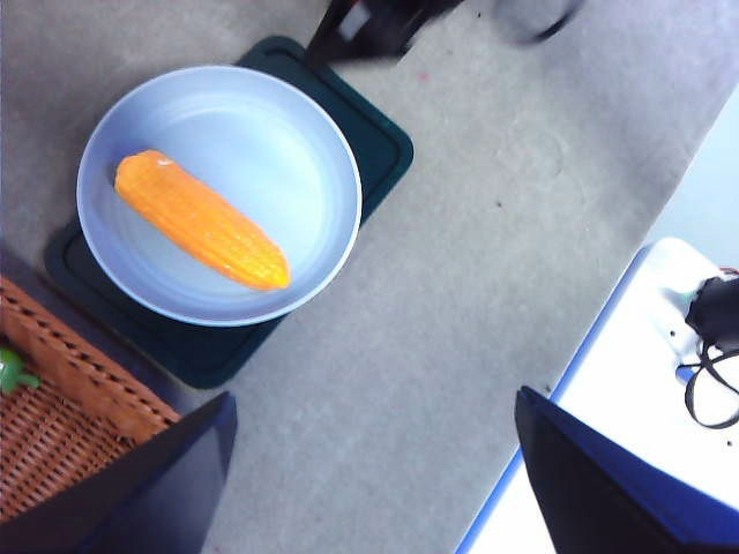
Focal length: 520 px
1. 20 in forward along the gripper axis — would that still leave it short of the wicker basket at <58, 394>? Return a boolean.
false
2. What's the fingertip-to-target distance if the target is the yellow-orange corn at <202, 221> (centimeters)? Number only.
28.3
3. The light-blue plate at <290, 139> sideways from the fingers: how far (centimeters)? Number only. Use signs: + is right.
-7.5
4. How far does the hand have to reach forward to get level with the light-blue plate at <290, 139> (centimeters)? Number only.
34.7
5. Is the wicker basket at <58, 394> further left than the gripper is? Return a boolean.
true
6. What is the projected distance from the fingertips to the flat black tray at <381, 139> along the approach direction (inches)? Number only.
14.4
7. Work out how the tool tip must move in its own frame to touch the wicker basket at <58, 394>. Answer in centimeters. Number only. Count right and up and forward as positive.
-21.8, -12.8, 20.2
